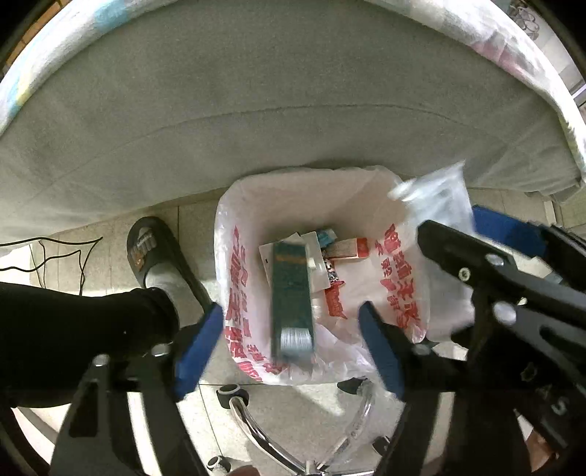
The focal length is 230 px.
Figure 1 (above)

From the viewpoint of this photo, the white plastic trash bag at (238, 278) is 25.3 cm away.
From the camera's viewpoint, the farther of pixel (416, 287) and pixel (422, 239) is pixel (416, 287).
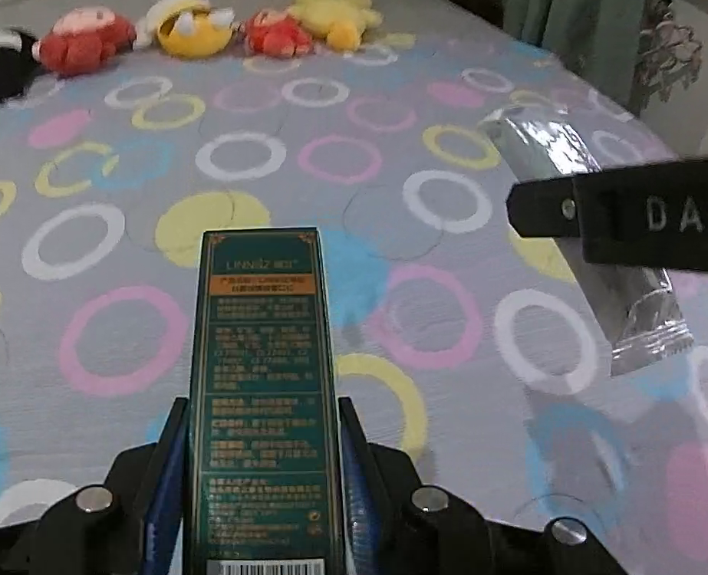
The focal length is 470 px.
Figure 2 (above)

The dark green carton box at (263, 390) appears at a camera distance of 10.6 cm.
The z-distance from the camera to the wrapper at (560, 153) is 15.0 cm.
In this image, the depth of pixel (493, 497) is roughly 28.1 cm.
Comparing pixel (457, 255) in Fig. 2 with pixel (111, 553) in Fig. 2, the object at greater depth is pixel (457, 255) in Fig. 2.
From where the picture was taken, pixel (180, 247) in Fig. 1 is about 42.7 cm away.
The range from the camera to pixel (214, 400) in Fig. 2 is 10.3 cm.
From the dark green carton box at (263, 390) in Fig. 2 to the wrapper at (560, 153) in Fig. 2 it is 12.5 cm.
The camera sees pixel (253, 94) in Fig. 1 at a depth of 10.1 cm.
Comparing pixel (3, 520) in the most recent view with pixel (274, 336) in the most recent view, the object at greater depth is pixel (3, 520) in the most recent view.
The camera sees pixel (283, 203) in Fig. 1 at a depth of 28.2 cm.
